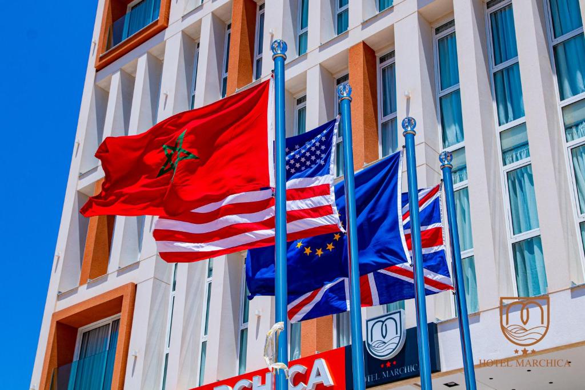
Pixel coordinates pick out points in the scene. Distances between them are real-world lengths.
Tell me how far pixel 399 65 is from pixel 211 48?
7.93m

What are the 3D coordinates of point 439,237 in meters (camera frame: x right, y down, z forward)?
(2.59, 0.75, 14.26)

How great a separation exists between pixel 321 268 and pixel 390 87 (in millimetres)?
8027

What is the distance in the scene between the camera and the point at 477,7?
61.0 ft

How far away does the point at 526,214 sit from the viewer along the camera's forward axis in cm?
1594

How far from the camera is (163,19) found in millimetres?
27344

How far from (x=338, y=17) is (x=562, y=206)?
990cm

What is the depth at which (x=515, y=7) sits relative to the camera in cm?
1734

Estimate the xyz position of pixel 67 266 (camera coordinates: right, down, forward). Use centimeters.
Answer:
(-725, 232, 2616)

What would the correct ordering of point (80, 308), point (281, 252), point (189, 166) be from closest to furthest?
1. point (281, 252)
2. point (189, 166)
3. point (80, 308)

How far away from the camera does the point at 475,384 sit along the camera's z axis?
13039 mm

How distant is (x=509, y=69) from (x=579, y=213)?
408 cm

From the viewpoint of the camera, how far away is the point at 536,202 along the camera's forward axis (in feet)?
50.3

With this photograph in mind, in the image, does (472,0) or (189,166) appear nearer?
(189,166)

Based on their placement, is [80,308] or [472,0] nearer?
[472,0]

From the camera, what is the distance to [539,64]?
16.4 metres

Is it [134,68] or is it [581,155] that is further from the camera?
[134,68]

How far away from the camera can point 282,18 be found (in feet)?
75.8

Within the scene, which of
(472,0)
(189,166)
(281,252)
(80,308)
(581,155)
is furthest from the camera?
(80,308)

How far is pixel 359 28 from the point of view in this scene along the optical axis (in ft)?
68.6

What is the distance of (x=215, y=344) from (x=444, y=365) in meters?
6.92

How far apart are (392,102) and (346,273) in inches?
305

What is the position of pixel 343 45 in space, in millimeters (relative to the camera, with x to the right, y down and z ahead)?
(1328, -3873, 21062)
